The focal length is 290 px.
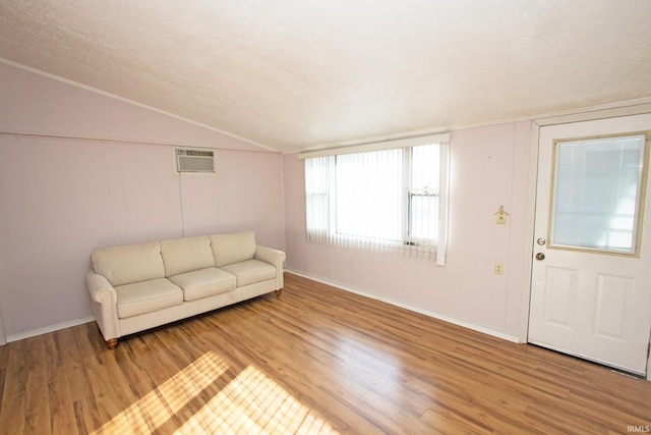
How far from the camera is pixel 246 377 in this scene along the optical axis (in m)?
2.35

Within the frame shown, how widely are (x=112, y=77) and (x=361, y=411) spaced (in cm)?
370

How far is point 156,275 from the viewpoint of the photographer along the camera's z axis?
3.43 m

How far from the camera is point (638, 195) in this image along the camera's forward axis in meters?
2.22

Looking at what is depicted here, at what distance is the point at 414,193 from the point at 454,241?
71 cm

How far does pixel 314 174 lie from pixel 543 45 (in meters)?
3.22

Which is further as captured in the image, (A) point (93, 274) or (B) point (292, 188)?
(B) point (292, 188)

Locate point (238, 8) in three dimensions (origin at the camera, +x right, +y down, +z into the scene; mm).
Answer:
(-506, -1212, 1700)

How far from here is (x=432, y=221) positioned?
3332 millimetres

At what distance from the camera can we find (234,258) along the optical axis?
4113mm

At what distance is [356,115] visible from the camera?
10.0 ft

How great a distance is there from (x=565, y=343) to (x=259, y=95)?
11.9 feet

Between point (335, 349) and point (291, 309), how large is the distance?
1.07m

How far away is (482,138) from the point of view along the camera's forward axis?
289 centimetres

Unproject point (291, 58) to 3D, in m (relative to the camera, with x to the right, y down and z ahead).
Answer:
(-0.25, -1.17, 2.16)

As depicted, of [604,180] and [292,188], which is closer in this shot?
[604,180]

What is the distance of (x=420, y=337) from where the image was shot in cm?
292

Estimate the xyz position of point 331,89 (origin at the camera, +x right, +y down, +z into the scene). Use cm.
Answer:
(5, -112, 256)

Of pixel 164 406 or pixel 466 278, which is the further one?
pixel 466 278

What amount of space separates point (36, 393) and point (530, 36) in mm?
4060

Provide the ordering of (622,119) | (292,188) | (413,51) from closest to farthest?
(413,51)
(622,119)
(292,188)

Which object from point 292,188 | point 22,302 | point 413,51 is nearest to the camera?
point 413,51

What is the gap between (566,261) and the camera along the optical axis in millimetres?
2557
